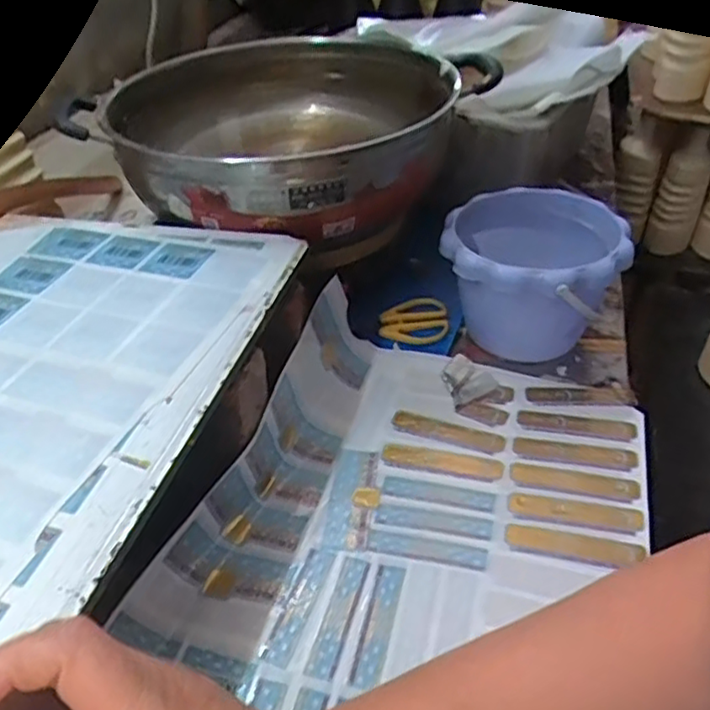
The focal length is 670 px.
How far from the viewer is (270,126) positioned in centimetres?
73.2

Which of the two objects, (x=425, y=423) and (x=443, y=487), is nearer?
(x=443, y=487)

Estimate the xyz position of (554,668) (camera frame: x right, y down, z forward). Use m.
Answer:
(0.083, 0.131, 0.281)

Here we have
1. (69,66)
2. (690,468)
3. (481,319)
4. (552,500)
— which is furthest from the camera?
(69,66)

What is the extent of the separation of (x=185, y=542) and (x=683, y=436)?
27.92 inches

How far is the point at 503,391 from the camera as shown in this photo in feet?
1.91

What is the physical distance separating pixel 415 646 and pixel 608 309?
39.4 centimetres

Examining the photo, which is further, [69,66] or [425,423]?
[69,66]

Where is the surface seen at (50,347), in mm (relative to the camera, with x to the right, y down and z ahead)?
(-205, -5, 453)

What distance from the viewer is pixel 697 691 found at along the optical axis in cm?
28.7

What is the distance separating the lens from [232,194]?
0.52 meters

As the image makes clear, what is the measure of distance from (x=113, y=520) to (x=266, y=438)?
6.32 inches

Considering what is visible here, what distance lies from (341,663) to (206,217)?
1.140 ft

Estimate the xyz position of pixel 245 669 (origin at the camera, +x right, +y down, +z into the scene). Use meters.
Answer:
(-0.067, 0.191, 0.410)

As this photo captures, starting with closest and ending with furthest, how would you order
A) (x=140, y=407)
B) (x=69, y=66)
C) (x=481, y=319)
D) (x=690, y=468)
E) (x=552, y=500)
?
(x=140, y=407) → (x=552, y=500) → (x=481, y=319) → (x=690, y=468) → (x=69, y=66)

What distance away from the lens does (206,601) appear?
44.4cm

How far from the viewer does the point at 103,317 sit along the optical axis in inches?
18.64

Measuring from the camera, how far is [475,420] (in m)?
0.56

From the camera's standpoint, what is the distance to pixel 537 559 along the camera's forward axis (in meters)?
0.46

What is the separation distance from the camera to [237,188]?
515 mm

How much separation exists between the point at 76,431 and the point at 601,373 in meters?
0.44

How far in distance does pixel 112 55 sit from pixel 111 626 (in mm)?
1064

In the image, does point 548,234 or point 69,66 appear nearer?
point 548,234
